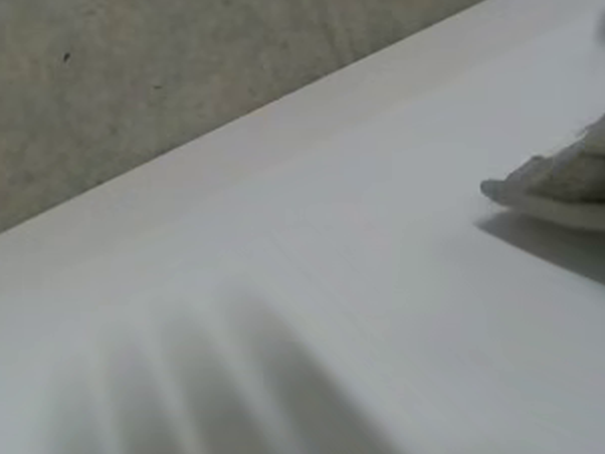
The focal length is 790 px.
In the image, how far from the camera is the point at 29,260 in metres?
0.516

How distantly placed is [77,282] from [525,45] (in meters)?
0.340

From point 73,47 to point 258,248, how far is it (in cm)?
26.2

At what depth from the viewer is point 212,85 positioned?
623mm

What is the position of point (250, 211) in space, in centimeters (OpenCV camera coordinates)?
(-3.1, -0.9, 46.5)

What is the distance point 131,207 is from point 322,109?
156 mm

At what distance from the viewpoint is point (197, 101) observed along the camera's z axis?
0.622m

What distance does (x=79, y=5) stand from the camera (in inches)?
22.53

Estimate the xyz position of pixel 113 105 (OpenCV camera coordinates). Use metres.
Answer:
(-0.146, -0.094, 0.600)

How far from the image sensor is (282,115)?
59.7 cm

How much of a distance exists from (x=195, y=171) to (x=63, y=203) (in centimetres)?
11.8

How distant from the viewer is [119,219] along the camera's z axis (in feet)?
1.731

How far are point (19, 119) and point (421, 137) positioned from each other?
30.3 centimetres

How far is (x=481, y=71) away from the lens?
1.755ft

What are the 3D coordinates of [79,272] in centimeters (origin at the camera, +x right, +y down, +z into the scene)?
(-13.4, 2.7, 46.9)

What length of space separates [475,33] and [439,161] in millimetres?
209

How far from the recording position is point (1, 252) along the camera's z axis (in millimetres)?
552

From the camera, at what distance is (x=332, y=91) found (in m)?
0.609
